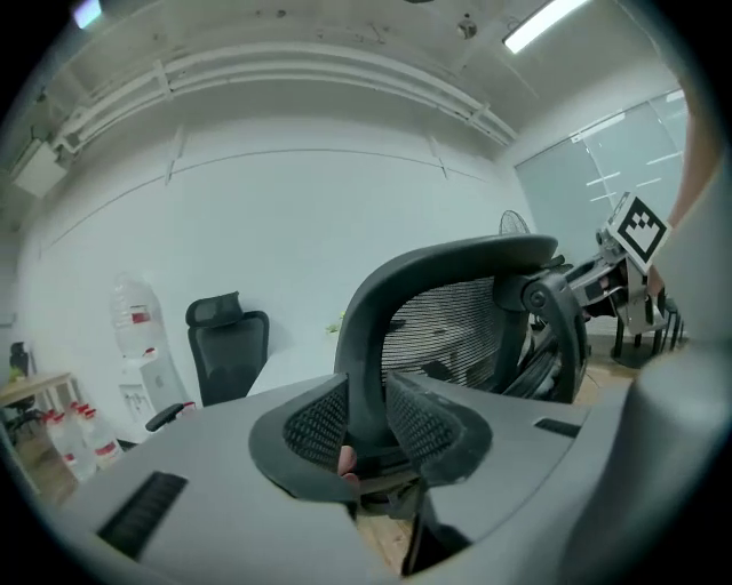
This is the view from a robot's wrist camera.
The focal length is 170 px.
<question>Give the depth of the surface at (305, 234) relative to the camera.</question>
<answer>114.3 cm</answer>
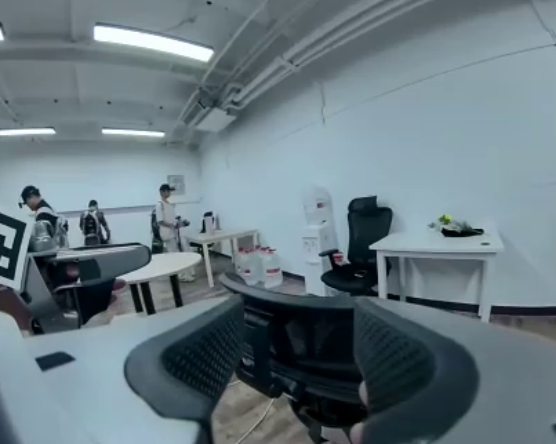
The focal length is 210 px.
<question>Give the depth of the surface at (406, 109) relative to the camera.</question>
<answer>174.2 cm</answer>
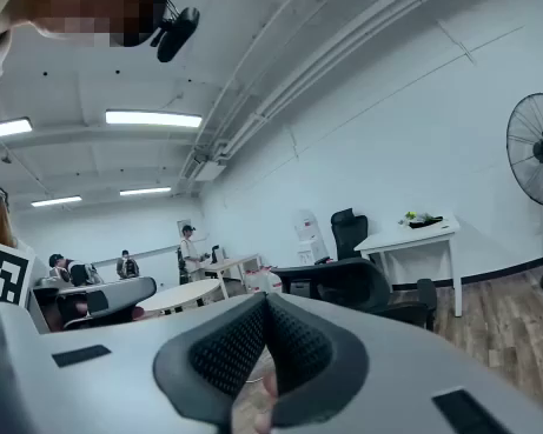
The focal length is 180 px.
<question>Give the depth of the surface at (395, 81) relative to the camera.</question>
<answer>159.8 cm</answer>
